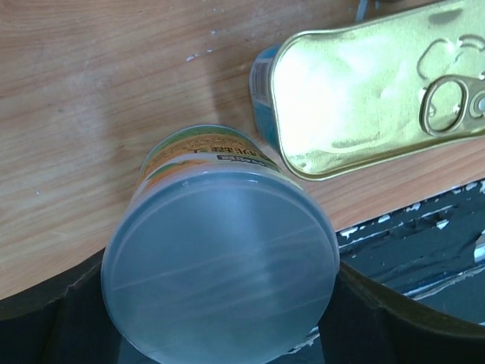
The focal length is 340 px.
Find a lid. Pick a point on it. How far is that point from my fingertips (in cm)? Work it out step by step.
Where the fingertips would meet: pixel (224, 254), depth ≈ 14.9 cm
Lid: pixel (219, 268), depth ≈ 9.8 cm
Ahead = object depth - fingertip depth = 9.8 - 14.9 = -5.1 cm
Right of the fingertips ≈ -0.1 cm
Down from the fingertips ≈ -0.2 cm
Distance = √(ahead² + right² + down²) = √((-5.1)² + (-0.1)² + (-0.2)²) = 5.1 cm
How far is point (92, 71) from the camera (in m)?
0.153
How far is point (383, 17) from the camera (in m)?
0.116
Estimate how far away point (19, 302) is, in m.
0.079
